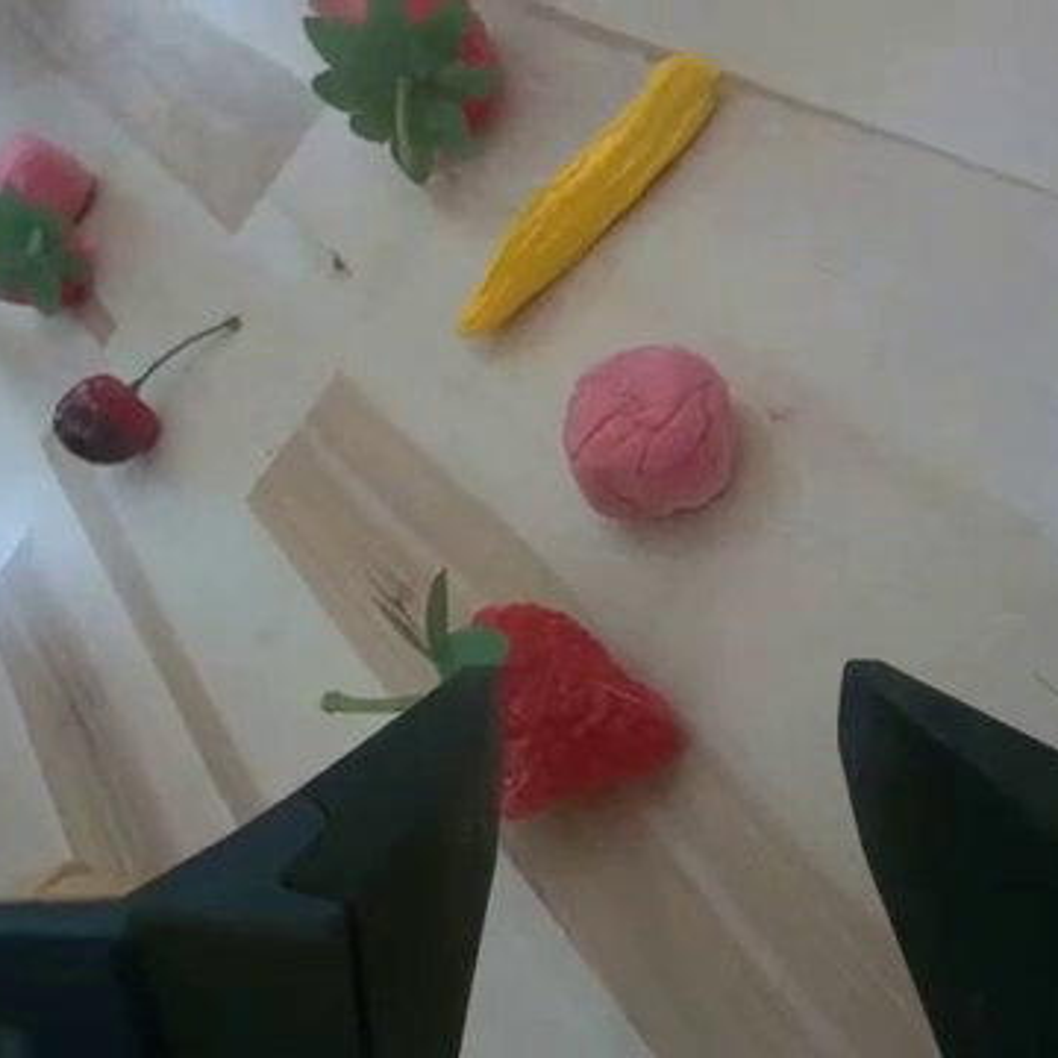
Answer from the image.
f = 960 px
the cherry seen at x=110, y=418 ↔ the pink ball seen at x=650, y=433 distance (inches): 6.5
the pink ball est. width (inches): 1.1
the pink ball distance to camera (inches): 5.7
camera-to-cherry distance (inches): 9.5
